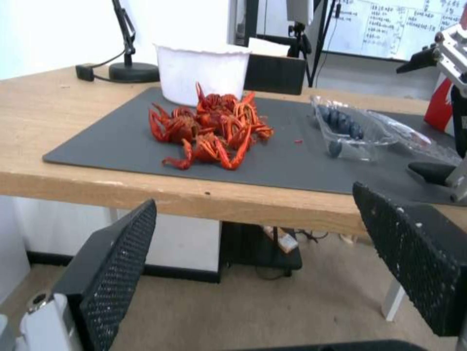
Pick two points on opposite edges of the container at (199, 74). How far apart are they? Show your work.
Actual size ≈ 18.4 cm
Edges: (160, 74), (245, 75)
Size in the image = √((245 − 160)² + (75 − 74)²) = 85 px
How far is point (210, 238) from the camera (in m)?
1.109
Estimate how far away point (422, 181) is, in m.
0.312
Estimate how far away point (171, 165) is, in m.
0.291
